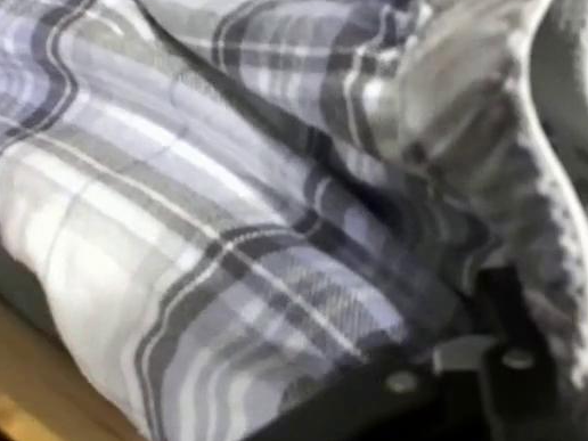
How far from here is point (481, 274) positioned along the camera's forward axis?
0.526 ft

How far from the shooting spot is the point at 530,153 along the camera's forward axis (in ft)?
0.424

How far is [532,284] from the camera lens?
134 mm

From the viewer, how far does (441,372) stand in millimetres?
129
